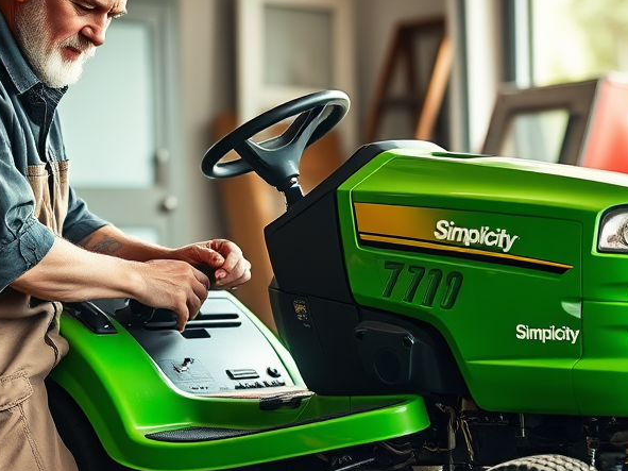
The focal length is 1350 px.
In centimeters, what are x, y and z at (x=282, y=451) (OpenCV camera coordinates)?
(-5, 36, 226)

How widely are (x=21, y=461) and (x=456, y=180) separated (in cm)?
93

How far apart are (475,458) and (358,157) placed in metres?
0.55

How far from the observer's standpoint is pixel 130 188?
674 centimetres

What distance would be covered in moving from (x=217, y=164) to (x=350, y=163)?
365mm

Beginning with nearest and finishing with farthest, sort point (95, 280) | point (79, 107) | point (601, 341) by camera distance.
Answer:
1. point (601, 341)
2. point (95, 280)
3. point (79, 107)

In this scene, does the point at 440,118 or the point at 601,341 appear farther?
the point at 440,118

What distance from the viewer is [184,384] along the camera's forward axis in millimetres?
2634

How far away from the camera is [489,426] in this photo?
88.7 inches

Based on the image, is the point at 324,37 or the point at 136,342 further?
the point at 324,37

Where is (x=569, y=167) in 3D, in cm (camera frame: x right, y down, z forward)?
(42, -11, 222)

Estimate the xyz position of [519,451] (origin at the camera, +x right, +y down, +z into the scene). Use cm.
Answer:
(34, 36, 222)

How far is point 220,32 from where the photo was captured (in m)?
7.41

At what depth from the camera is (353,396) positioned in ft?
7.60

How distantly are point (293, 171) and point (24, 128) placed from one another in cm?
50

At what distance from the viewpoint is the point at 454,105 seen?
265 inches

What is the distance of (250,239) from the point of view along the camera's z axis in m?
7.03

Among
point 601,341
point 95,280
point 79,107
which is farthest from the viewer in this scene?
point 79,107

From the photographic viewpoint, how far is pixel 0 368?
7.96 feet

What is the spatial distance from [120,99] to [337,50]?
1423 mm

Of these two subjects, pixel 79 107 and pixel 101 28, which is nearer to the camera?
pixel 101 28

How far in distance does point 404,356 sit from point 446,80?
5.07 metres

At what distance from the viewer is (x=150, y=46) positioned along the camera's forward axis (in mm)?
6748
